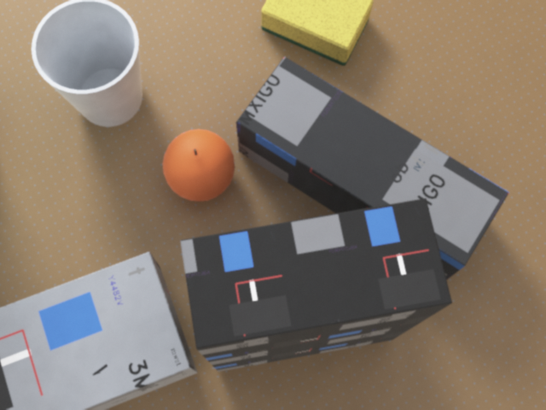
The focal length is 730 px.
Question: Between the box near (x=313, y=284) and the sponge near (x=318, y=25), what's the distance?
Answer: Approximately 32.0 centimetres.

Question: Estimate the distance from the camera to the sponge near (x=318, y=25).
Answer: Approximately 66.3 centimetres.

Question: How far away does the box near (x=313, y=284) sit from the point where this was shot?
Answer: Approximately 42.2 centimetres.

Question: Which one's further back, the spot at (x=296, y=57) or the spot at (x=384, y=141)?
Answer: The spot at (x=296, y=57).

